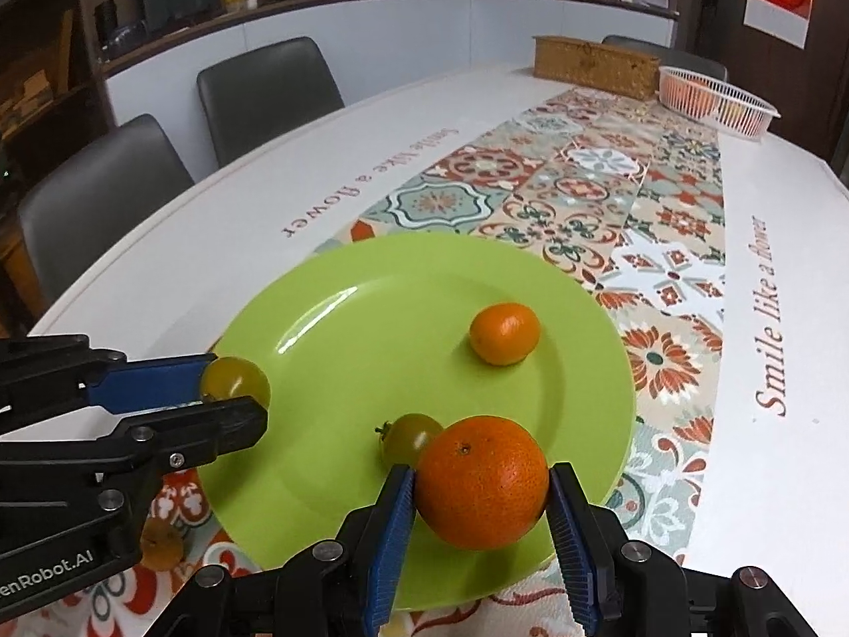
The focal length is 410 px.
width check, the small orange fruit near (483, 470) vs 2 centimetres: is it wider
yes
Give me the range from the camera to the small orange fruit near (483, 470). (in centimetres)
10.6 centimetres
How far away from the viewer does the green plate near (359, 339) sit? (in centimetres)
22.0 centimetres
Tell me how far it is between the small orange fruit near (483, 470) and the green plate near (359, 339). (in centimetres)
13.9 centimetres
